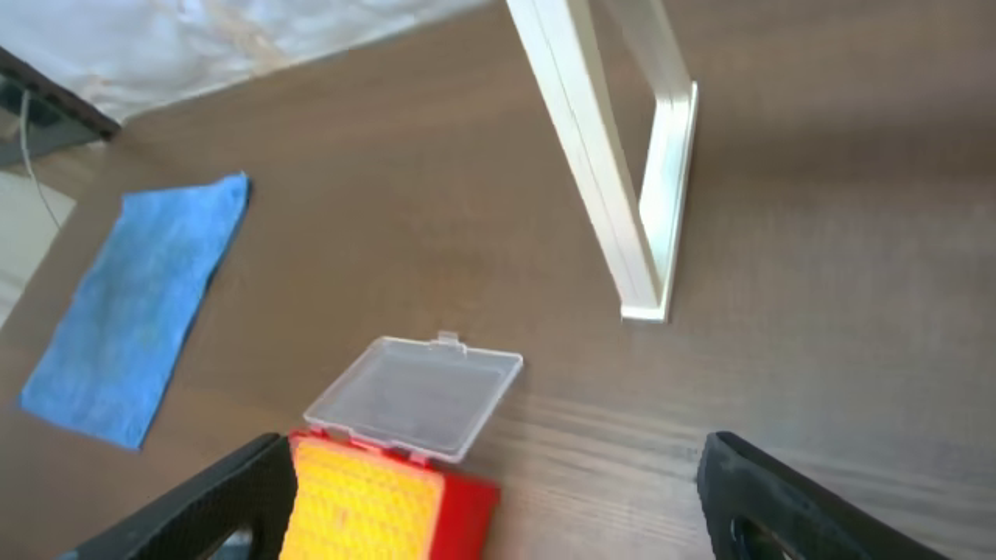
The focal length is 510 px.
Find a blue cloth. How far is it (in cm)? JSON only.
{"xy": [95, 388], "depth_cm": 56.5}
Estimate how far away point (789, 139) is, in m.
0.305
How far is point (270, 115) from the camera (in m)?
0.641
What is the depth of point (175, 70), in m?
0.748
